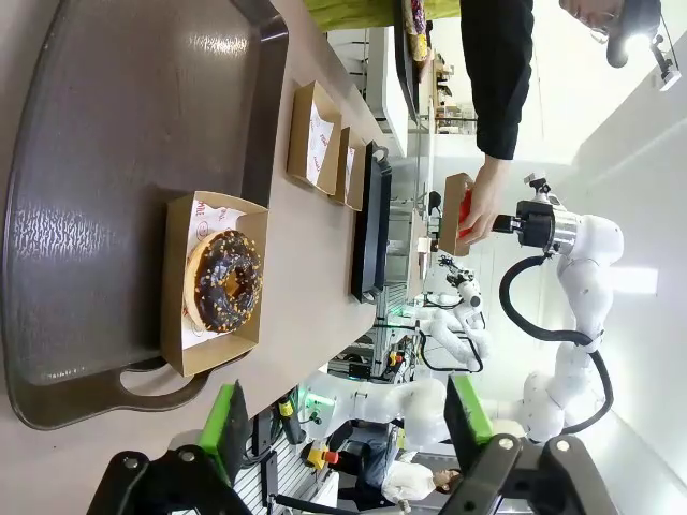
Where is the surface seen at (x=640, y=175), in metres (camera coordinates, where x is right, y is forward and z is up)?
(2.337, 2.377, 0.687)

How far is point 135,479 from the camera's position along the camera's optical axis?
0.080m

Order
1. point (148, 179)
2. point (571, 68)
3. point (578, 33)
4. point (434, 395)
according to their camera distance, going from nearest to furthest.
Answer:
point (148, 179) → point (434, 395) → point (578, 33) → point (571, 68)

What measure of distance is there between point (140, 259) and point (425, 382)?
960 millimetres

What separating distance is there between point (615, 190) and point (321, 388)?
3.171m

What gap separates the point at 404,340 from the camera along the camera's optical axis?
9.406 ft

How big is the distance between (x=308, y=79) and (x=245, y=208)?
291 mm

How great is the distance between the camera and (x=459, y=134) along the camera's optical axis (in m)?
4.316

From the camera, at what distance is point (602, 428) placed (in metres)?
2.433

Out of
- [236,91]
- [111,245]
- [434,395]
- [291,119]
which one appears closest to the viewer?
[111,245]

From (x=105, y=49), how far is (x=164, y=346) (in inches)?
8.97

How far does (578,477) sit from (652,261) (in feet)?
9.895

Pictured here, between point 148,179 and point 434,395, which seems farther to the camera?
point 434,395

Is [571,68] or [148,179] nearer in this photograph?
[148,179]

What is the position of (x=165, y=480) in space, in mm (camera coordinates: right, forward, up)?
(-48, 87, -59)

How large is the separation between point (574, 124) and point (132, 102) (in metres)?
4.533

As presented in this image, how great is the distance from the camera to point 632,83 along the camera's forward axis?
2.512 meters

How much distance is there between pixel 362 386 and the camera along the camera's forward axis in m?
1.061

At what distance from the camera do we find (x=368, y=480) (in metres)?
2.932

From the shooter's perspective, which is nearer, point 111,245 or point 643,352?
point 111,245

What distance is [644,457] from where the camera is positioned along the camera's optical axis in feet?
5.811

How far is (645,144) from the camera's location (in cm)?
227.6

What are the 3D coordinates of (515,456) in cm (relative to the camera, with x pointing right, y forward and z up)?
(4.4, 8.5, -5.0)
